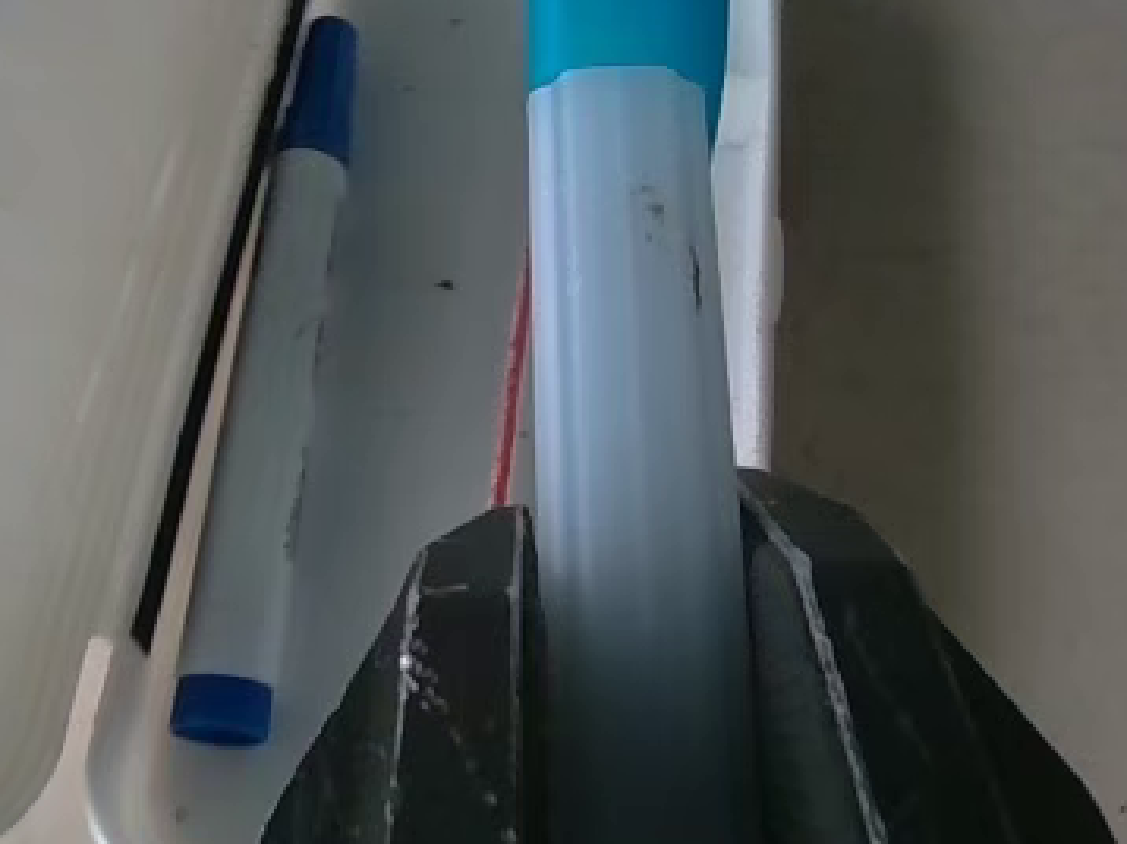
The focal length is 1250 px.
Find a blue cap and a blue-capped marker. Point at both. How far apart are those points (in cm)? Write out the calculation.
Blue cap: at (218, 710), depth ≈ 16.3 cm
Blue-capped marker: at (234, 644), depth ≈ 16.6 cm
Gap across the image ≈ 0.8 cm
Depth gap = 16.6 - 16.3 = 0.3 cm
Straight-line distance = √(gap across the image² + depth gap²) = √(0.8² + 0.3²) = 0.9 cm
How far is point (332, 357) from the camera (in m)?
0.192
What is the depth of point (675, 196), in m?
0.096
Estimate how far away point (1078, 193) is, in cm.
20.1
